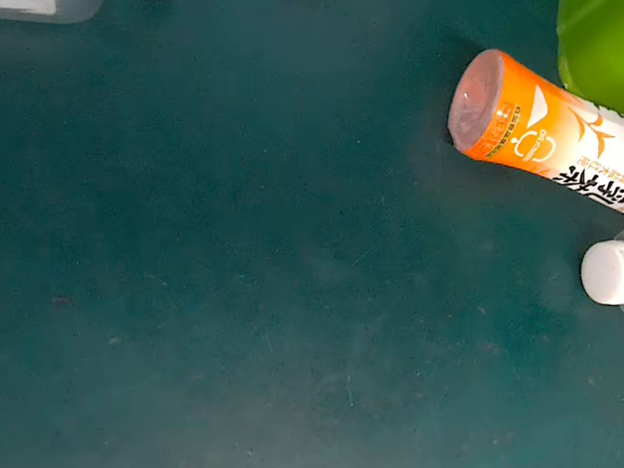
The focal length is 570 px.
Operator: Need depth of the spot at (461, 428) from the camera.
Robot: The distance between the lens and the spot at (461, 428) is 31.4cm.
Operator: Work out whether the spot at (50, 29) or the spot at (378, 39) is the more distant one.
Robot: From the camera's viewpoint, the farther of the spot at (50, 29) and the spot at (378, 39) is the spot at (378, 39).
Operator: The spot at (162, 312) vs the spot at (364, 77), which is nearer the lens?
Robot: In the comparison between the spot at (162, 312) and the spot at (364, 77), the closer to the camera is the spot at (162, 312).
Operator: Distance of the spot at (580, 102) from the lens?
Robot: Judging by eye, the spot at (580, 102) is 31.1cm from the camera.
